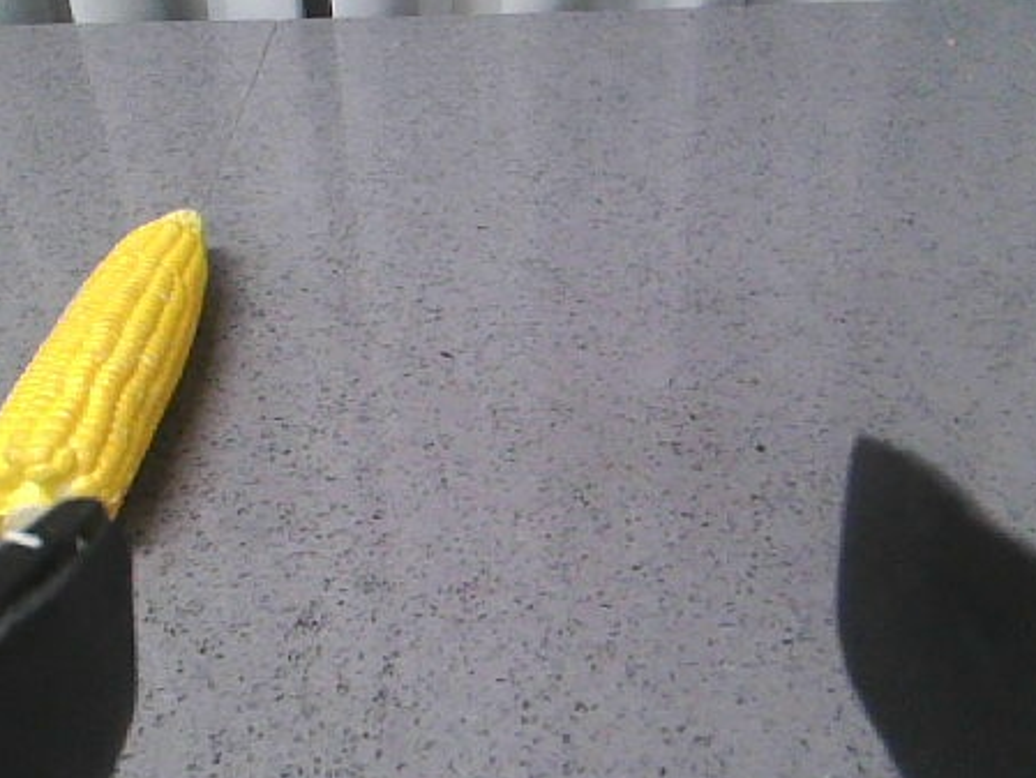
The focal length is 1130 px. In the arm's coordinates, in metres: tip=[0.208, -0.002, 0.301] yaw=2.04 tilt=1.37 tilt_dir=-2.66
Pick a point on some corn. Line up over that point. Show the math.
Corn: at (70, 435)
Where the gripper would land: below the image
Offset right in the image ≈ -0.138 m
Offset up in the image ≈ 0.188 m
Image right, in the arm's axes = (cos(yaw), sin(yaw)) = (cos(2.04), sin(2.04)) = (-0.452, 0.892)
Image up, in the arm's axes = (-sin(yaw), cos(yaw)) = (-0.892, -0.452)
Move = offset right × image right + offset up × image up = -0.138 × (-0.452, 0.892) + 0.188 × (-0.892, -0.452) = (-0.105, -0.208) m
Goal = tip + move = (0.208, -0.002) + (-0.105, -0.208) = (0.103, -0.210) m
Length of the move = √((-0.105)² + (-0.208)²) = 0.233 m
Lined up already (within 0.02 m)? 0.233 ≥ 0.02, so no
